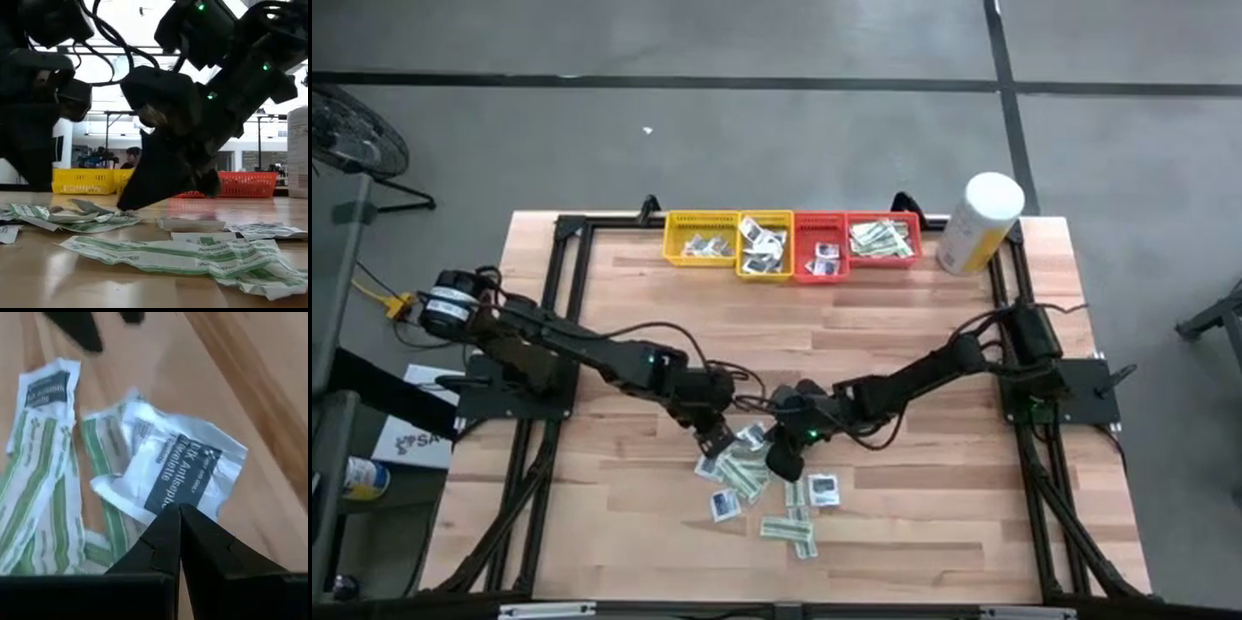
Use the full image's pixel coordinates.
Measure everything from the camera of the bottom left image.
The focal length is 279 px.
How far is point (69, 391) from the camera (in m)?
0.157
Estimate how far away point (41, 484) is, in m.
0.143
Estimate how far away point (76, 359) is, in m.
0.166
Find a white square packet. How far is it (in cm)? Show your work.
Pixel: (160, 497)
Edges: (143, 522), (194, 418)
Apparent size = √((194 − 143)² + (522 − 418)²) = 116 px
Actual size ≈ 5.0 cm
Depth = focal length × actual size / apparent size = 279 × 5.0 / 116 = 12.0 cm
